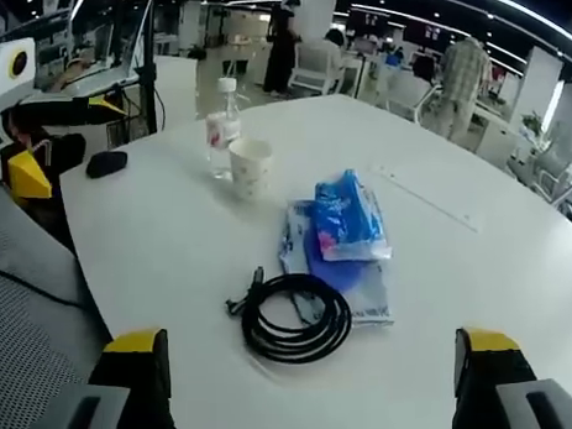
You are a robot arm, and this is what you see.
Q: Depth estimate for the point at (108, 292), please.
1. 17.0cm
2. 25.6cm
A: 2
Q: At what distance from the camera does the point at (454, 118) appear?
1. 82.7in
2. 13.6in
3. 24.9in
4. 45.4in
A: 1
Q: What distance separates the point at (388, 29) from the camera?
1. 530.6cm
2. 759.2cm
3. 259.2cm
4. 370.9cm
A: 3
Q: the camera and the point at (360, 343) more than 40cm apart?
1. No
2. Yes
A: 1
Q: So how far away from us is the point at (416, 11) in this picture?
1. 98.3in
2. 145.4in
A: 2
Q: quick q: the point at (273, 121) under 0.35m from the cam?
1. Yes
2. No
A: 2
